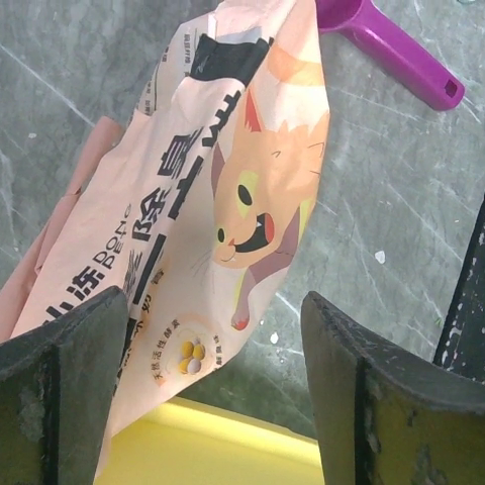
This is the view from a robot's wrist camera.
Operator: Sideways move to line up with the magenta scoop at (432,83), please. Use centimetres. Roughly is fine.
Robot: 16 centimetres right
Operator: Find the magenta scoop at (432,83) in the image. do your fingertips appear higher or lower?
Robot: Lower
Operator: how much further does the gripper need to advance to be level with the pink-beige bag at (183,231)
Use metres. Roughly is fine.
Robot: 0.03 metres
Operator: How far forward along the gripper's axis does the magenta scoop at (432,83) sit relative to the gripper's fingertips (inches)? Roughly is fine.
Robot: 9 inches
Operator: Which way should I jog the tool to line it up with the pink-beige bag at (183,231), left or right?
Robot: Left
